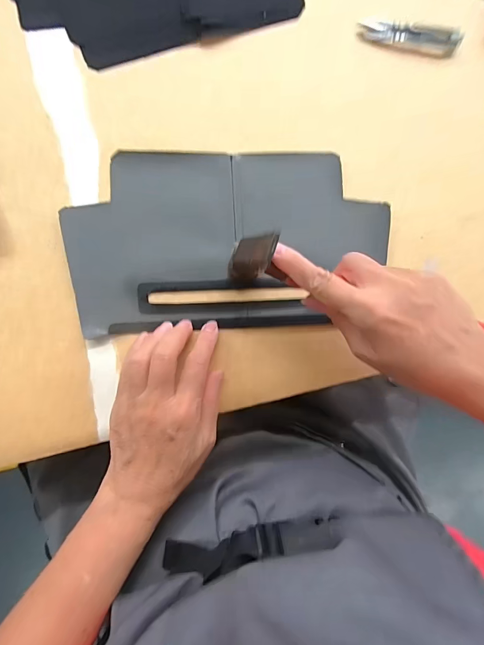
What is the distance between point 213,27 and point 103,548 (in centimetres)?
45.6

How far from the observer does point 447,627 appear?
0.552 feet

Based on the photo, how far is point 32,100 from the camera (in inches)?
12.44

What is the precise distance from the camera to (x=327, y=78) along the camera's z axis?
34.2 centimetres

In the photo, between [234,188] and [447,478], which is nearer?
[234,188]

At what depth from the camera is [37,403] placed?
30.2 centimetres

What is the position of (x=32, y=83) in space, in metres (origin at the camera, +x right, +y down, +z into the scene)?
(-0.189, -0.216, 0.317)

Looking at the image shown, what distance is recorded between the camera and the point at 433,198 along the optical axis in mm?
348

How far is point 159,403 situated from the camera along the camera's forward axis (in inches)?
10.73

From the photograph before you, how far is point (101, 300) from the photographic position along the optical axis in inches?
12.22

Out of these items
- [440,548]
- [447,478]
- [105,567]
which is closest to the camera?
[440,548]

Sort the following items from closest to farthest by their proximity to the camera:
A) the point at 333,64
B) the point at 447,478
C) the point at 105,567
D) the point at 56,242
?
the point at 105,567 < the point at 56,242 < the point at 333,64 < the point at 447,478

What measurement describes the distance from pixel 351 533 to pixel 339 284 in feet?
0.522

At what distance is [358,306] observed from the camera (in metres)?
0.240

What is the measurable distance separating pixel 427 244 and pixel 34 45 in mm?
410

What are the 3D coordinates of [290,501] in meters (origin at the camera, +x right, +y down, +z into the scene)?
(0.040, 0.149, 0.292)

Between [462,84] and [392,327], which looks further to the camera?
[462,84]

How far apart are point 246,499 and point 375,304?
194 millimetres

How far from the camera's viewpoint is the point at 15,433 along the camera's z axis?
0.301 metres

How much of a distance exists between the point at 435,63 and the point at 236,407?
1.303 feet

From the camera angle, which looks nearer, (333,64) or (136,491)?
(136,491)

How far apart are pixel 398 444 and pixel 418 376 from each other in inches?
9.16

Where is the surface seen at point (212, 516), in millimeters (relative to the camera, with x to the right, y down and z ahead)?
(-25, 163, 293)
